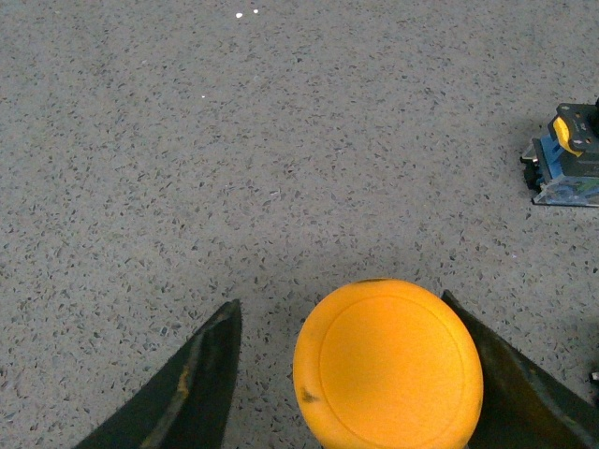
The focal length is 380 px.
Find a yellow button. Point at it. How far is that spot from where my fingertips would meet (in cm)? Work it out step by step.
Where the fingertips would meet: pixel (331, 308), depth ≈ 10.2 cm
Yellow button: pixel (387, 373), depth ≈ 7.3 cm
Ahead = object depth - fingertip depth = 7.3 - 10.2 = -2.9 cm
Right of the fingertips ≈ 0.8 cm
Down from the fingertips ≈ 0.7 cm
Total distance = √(ahead² + right² + down²) = √((-2.9)² + 0.8² + 0.7²) = 3.1 cm
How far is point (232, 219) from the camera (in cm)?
17.7
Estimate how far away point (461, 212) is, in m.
0.179
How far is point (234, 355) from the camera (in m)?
0.090
